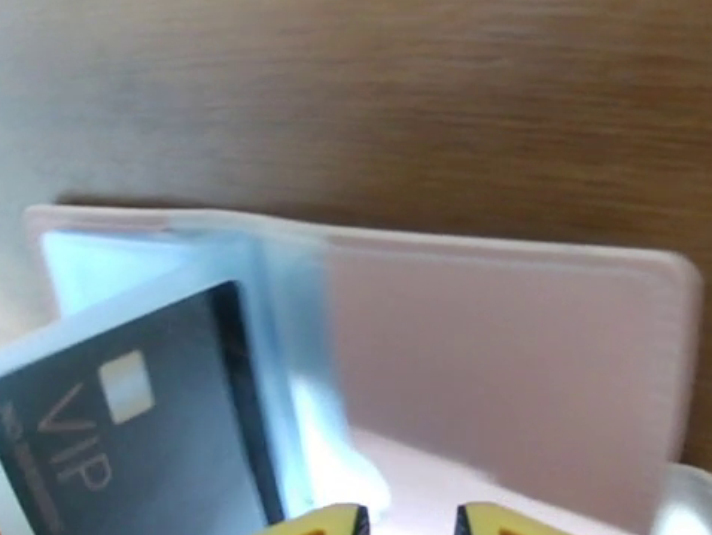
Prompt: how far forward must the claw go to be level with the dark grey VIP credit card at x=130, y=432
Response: approximately 6 mm

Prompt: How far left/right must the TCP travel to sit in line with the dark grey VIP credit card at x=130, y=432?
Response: 53 mm to the left

